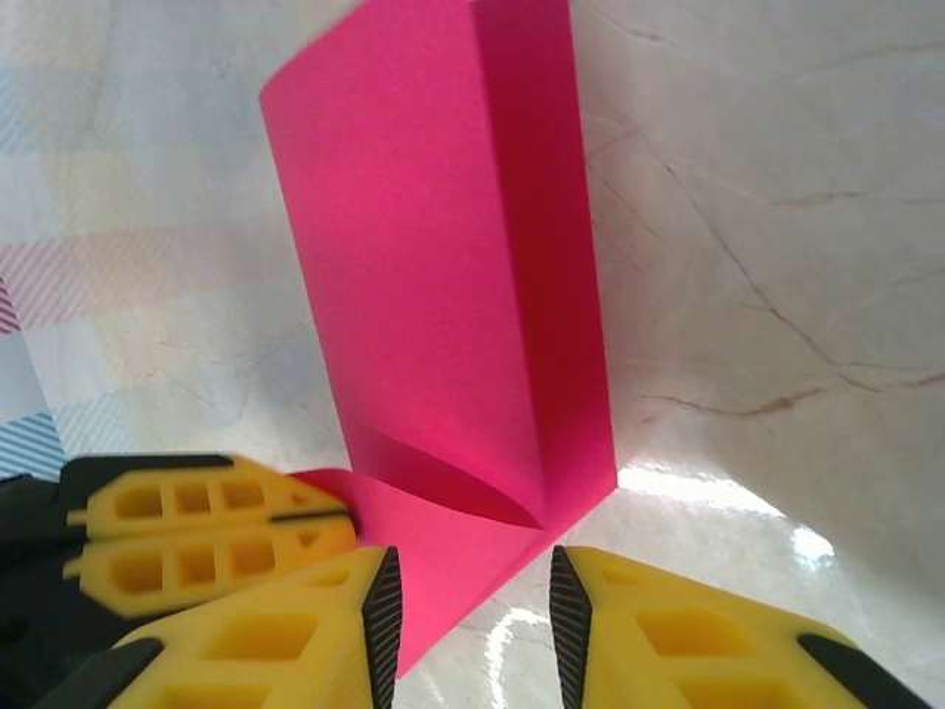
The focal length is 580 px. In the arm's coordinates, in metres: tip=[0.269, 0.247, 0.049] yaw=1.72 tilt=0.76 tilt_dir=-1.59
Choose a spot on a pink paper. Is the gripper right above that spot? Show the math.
Pink paper: at (424, 126)
Going straight down, the gripper lands at: (552, 517)
Gap right in the image: about -0.029 m
Gap up in the image: about 0.068 m
Image right, in the arm's axes = (cos(yaw), sin(yaw)) = (cos(1.72), sin(1.72)) = (-0.149, 0.989)
Image up, in the arm's axes = (-sin(yaw), cos(yaw)) = (-0.989, -0.149)
Move = gap right * image right + gap up * image up = -0.029 * (-0.149, 0.989) + 0.068 * (-0.989, -0.149) = (-0.063, -0.039) m
Target = tip + move = (0.269, 0.247) + (-0.063, -0.039) = (0.206, 0.208) m
Distance to move = sqrt((-0.063)^2 + (-0.039)^2) = 0.074 m
Lined up (within 0.02 m)? 0.074 >= 0.02, so no
